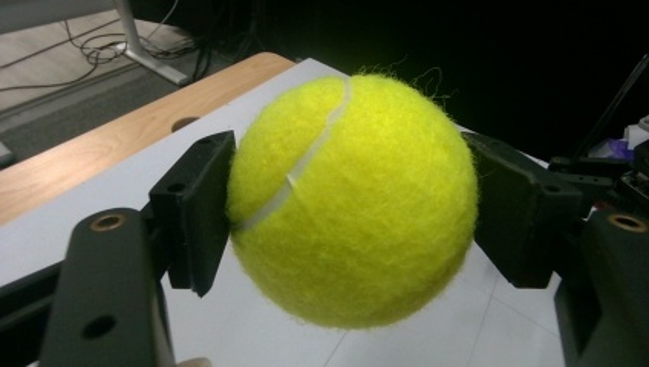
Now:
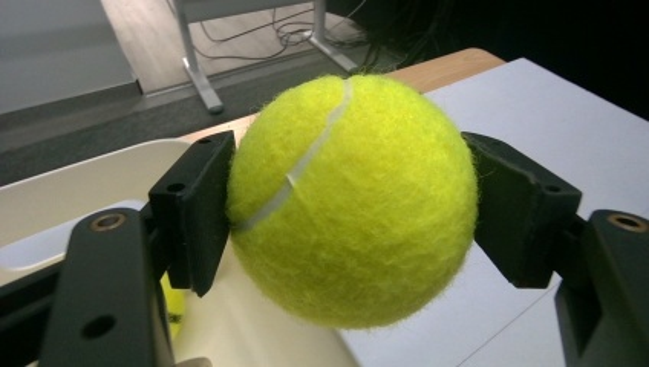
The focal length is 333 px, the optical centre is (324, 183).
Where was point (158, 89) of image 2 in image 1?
out of view
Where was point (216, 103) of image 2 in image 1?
[3, 152]
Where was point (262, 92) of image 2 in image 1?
[71, 126]
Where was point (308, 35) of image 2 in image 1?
[122, 49]
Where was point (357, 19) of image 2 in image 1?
[175, 24]
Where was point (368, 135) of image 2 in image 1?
moved
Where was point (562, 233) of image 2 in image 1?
on the gripper
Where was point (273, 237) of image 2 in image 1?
moved
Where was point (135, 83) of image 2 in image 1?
out of view
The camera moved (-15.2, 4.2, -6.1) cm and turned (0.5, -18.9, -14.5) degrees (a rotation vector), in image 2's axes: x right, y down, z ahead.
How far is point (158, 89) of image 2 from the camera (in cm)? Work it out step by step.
In image 1: out of view, so can't triangulate
Estimated depth ≈ 166.7 cm
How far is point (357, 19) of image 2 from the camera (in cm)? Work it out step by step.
In image 1: (175, 24)
Lens distortion: small
Without the rotation = (175, 24) rotated by (-0.5, 18.9, 14.5) degrees = (333, 21)
Shift in x = 333 - 357 = -24 px
Pixels from centre = 333 - 324 = 9 px
Depth = (focal length × move right - pixels from centre × move ahead) / shift = (333 × (-15.2) - 9 × (-6.1)) / (-24) = (-5061.6 - (-54.9)) / (-24) = -5006.7 / (-24) = 208.6 cm
